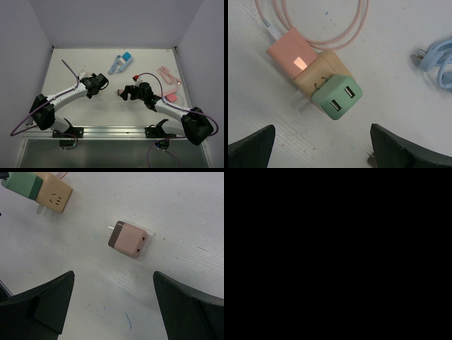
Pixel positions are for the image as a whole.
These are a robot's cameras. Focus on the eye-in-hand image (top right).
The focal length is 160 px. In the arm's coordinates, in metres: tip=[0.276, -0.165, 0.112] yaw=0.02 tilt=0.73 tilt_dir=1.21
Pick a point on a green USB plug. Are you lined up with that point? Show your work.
Green USB plug: pixel (337, 95)
Where the gripper would land, going straight down: (303, 106)
Error right in the picture ≈ 0.014 m
Error up in the picture ≈ 0.030 m
Picture right, in the arm's axes = (cos(yaw), sin(yaw)) = (cos(0.02), sin(0.02)) = (1.000, 0.020)
Picture up, in the arm's axes = (-sin(yaw), cos(yaw)) = (-0.020, 1.000)
Move = error right × picture right + error up × picture up = 0.014 × (1.000, 0.020) + 0.030 × (-0.020, 1.000) = (0.013, 0.030) m
Goal = tip + move = (0.276, -0.165) + (0.013, 0.030) = (0.289, -0.135) m
Length of the move = √(0.013² + 0.030²) = 0.033 m
Lined up (within 0.02 m)? 0.033 ≥ 0.02, so no
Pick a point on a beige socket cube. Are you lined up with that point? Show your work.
Beige socket cube: pixel (323, 70)
Where the gripper would land, going straight down: (303, 106)
Error right in the picture ≈ 0.013 m
Error up in the picture ≈ 0.052 m
Picture right, in the arm's axes = (cos(yaw), sin(yaw)) = (cos(0.02), sin(0.02)) = (1.000, 0.020)
Picture up, in the arm's axes = (-sin(yaw), cos(yaw)) = (-0.020, 1.000)
Move = error right × picture right + error up × picture up = 0.013 × (1.000, 0.020) + 0.052 × (-0.020, 1.000) = (0.012, 0.052) m
Goal = tip + move = (0.276, -0.165) + (0.012, 0.052) = (0.288, -0.113) m
Length of the move = √(0.012² + 0.052²) = 0.053 m
Lined up (within 0.02 m)? 0.053 ≥ 0.02, so no
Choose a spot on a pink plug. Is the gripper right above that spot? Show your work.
Pink plug: pixel (292, 54)
Where the gripper would land, going straight down: (303, 106)
Error right in the picture ≈ -0.020 m
Error up in the picture ≈ 0.069 m
Picture right, in the arm's axes = (cos(yaw), sin(yaw)) = (cos(0.02), sin(0.02)) = (1.000, 0.020)
Picture up, in the arm's axes = (-sin(yaw), cos(yaw)) = (-0.020, 1.000)
Move = error right × picture right + error up × picture up = -0.020 × (1.000, 0.020) + 0.069 × (-0.020, 1.000) = (-0.021, 0.069) m
Goal = tip + move = (0.276, -0.165) + (-0.021, 0.069) = (0.255, -0.096) m
Length of the move = √((-0.021)² + 0.069²) = 0.072 m
Lined up (within 0.02 m)? 0.072 ≥ 0.02, so no
